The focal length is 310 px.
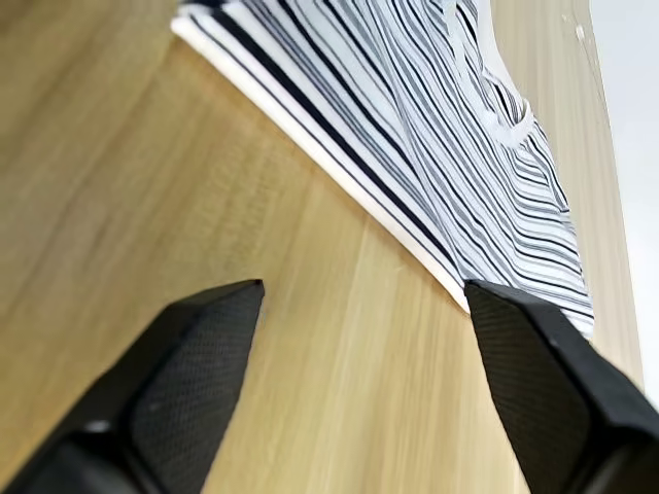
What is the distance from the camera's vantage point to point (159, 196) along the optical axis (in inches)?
4.13

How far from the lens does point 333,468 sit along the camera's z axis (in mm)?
138

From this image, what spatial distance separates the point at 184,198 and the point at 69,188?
0.031 m

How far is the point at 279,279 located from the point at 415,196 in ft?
0.319

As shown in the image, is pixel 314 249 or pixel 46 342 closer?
pixel 46 342

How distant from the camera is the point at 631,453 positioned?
0.151 feet

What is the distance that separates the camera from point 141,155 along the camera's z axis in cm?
10.3

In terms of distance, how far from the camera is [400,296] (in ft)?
0.588

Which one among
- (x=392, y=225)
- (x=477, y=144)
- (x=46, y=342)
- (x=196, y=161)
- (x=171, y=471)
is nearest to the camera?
(x=171, y=471)

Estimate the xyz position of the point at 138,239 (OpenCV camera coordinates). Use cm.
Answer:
(-6.3, -0.8, 10.0)

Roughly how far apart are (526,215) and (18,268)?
0.327 m

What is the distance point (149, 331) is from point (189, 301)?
0.037ft

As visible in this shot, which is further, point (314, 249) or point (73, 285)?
point (314, 249)

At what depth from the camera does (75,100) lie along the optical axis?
9.3cm

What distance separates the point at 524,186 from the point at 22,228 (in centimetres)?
33.2

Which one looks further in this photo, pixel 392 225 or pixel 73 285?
pixel 392 225

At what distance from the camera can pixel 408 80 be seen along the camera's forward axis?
0.185 meters

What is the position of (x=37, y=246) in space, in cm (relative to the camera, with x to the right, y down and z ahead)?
(-8.1, -0.5, 8.4)

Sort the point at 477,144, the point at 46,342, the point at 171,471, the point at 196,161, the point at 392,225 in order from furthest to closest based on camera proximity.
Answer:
1. the point at 477,144
2. the point at 392,225
3. the point at 196,161
4. the point at 46,342
5. the point at 171,471

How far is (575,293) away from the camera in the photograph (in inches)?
12.06

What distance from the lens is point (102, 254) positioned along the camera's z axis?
93 mm

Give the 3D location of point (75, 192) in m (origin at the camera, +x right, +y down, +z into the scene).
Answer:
(-0.076, -0.021, 0.091)

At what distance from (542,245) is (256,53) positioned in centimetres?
28.5
